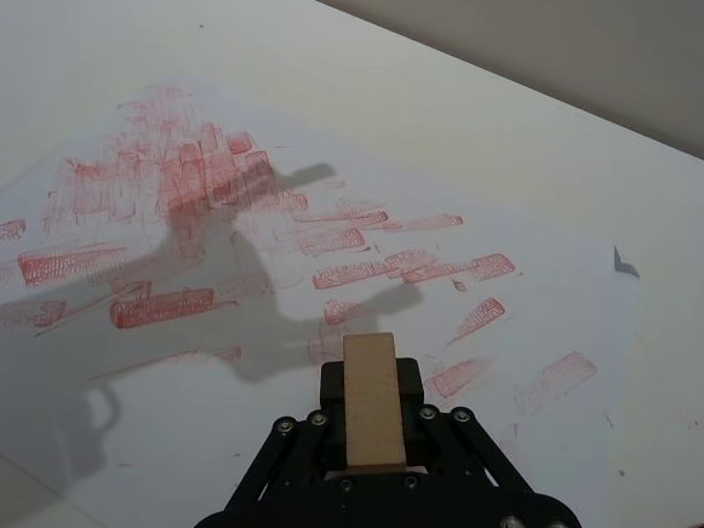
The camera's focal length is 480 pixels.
| spatial distance the point at 623,274 to the point at 133,382 (inches) | 9.4 |
| farther one between the small light-brown wooden stamp at 373,402 and the point at 679,499 | point at 679,499 |
| estimated depth of the point at 51,59 (inches) | 12.5 |
| viewer distance to the point at 396,522 (inches) | 3.9 |
